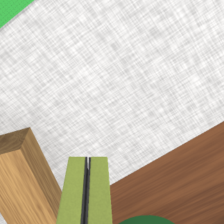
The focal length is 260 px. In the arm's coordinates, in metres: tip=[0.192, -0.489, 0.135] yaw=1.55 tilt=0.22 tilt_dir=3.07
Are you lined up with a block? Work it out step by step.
Block: at (19, 180)
Going straight down, the gripper lands at: (93, 87)
Error right in the image: about -0.060 m
Error up in the image: about -0.067 m
Image right, in the arm's axes = (cos(yaw), sin(yaw)) = (cos(1.55), sin(1.55)) = (0.021, 1.000)
Image up, in the arm's axes = (-sin(yaw), cos(yaw)) = (-1.000, 0.021)
Move = error right * image right + error up * image up = -0.060 * (0.021, 1.000) + (-0.067) * (-1.000, 0.021) = (0.066, -0.061) m
Target = tip + move = (0.192, -0.489) + (0.066, -0.061) = (0.258, -0.550) m
Length of the move = sqrt(0.066^2 + (-0.061)^2) = 0.090 m
Lined up (within 0.02 m)? 0.090 >= 0.02, so no
